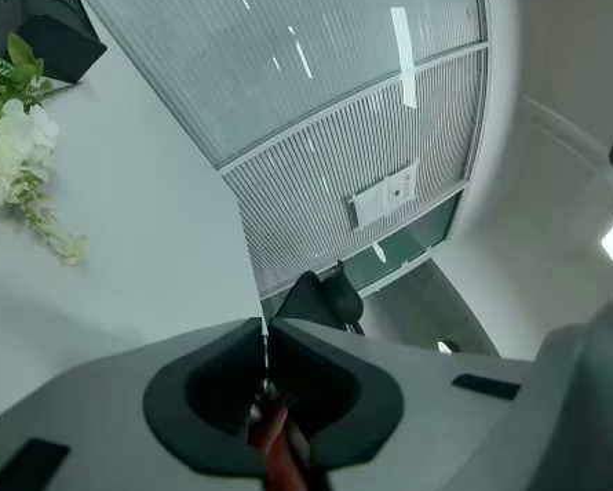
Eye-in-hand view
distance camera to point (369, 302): 352.6 cm.
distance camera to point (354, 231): 141.5 cm.
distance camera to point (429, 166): 123.8 cm.
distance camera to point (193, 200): 41.8 cm.
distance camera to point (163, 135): 39.0 cm.
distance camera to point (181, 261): 28.8 cm.
